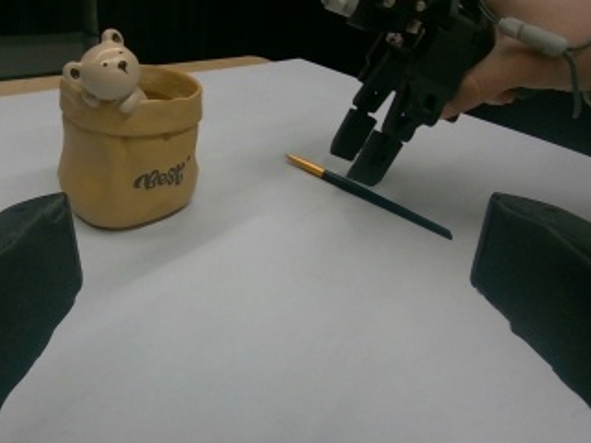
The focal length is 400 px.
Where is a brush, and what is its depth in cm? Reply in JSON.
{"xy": [372, 196], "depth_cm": 31.7}
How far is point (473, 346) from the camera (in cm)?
20.6
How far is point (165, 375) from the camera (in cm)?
16.6
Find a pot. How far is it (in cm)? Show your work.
Location: (128, 154)
Edge pixels: (128, 228), (132, 52)
Size in the image = √((132 − 128)² + (228 − 52)²) = 176 px
Real size ≈ 9.8 cm
Distance = focal length × real size ÷ size in the image = 400 × 9.8 ÷ 176 = 22.3 cm
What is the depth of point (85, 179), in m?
0.22
